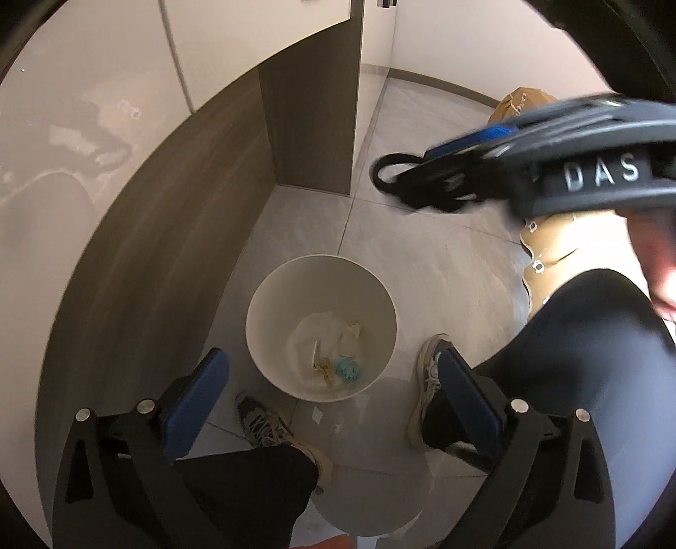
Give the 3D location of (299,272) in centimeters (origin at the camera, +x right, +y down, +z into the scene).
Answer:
(-6.5, -1.7, 46.7)

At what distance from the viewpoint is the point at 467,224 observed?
822mm

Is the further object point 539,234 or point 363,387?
point 539,234

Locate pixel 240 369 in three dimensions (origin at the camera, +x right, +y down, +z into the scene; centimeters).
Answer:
(-24.1, 22.2, 60.4)

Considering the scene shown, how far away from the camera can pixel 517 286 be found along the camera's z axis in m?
0.720

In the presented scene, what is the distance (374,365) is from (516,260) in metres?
0.681

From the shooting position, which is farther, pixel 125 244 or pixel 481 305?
pixel 481 305

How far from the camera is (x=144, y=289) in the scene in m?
0.372

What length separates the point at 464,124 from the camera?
113.2 cm

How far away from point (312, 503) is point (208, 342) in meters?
0.498

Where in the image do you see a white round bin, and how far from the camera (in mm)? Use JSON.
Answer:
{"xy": [271, 304], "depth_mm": 467}

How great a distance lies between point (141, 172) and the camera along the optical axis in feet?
0.966

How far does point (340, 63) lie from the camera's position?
0.452 meters

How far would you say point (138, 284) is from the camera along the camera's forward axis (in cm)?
35.4

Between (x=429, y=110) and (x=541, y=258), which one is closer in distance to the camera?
(x=541, y=258)

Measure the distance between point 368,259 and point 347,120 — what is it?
15.84 inches

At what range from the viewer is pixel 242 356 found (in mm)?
619

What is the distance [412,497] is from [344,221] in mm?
824

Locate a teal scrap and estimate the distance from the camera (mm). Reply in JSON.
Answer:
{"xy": [347, 368], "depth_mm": 589}
